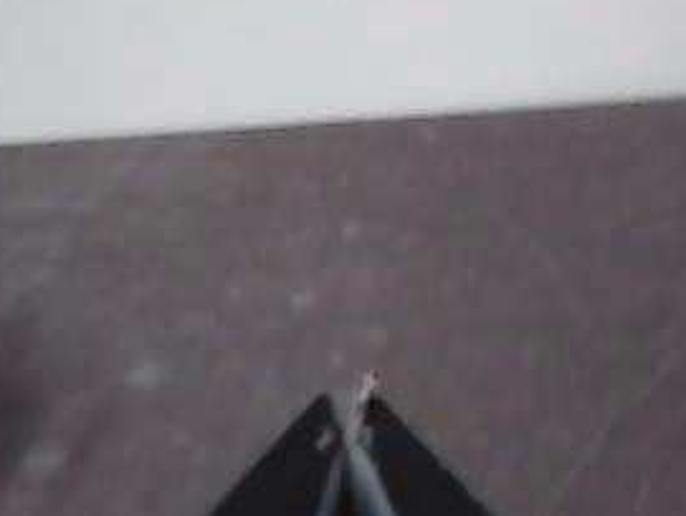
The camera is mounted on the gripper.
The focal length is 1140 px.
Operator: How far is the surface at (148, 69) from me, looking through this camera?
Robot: 80.6 cm or so.
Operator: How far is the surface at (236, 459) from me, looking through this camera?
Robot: 44.1 cm or so.
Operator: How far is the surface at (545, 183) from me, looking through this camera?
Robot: 65.0 cm or so.
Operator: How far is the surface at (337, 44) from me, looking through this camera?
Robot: 78.5 cm or so.
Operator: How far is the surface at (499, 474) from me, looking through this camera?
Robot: 41.3 cm or so.
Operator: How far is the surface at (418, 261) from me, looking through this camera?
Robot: 57.9 cm or so.
